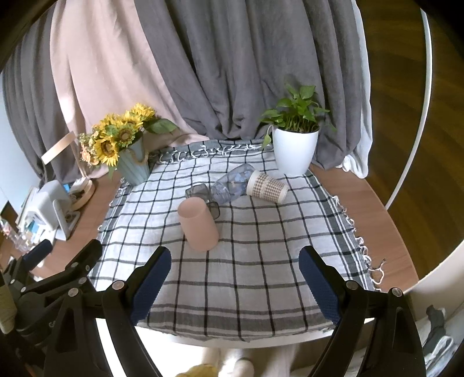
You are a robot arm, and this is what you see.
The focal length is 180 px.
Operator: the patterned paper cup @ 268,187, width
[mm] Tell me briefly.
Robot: A gripper closing on the patterned paper cup @ 268,187 needs an opening of about 62 millimetres.
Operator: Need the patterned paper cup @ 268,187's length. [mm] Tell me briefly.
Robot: The physical length of the patterned paper cup @ 268,187 comes to roughly 100 millimetres.
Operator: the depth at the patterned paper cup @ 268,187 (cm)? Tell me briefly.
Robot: The camera sees the patterned paper cup @ 268,187 at a depth of 43.3 centimetres.
